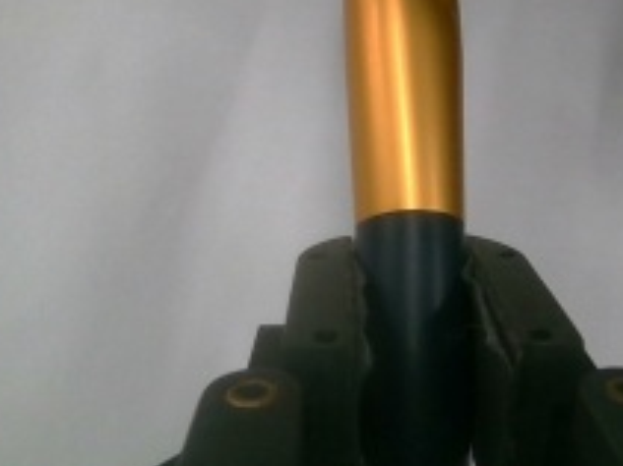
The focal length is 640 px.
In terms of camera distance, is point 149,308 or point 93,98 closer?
point 149,308

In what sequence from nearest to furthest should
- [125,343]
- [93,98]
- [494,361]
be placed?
[494,361] → [125,343] → [93,98]

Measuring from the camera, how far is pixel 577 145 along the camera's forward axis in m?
0.199

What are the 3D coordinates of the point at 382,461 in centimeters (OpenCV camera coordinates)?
(0.9, 2.8, 7.8)

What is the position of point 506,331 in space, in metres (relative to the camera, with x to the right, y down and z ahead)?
(0.022, 0.011, 0.071)

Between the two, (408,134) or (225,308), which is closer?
(408,134)

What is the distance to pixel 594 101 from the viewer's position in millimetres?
208

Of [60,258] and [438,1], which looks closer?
[438,1]

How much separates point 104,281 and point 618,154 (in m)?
0.158

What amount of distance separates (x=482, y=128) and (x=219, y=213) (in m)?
0.085

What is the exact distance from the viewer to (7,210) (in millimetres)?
163

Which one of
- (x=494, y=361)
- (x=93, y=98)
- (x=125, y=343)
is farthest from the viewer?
(x=93, y=98)

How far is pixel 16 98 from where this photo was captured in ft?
0.575

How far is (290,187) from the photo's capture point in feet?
0.582

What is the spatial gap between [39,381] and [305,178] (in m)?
0.084

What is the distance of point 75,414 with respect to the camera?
5.76 inches

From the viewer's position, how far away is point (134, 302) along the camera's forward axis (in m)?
0.158

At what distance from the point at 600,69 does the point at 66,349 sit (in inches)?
7.34

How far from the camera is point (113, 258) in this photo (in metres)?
0.162

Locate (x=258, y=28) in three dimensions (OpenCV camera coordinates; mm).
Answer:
(-16, -62, 197)

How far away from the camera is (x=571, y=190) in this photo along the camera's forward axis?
192 mm

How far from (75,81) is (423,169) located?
12.8 centimetres
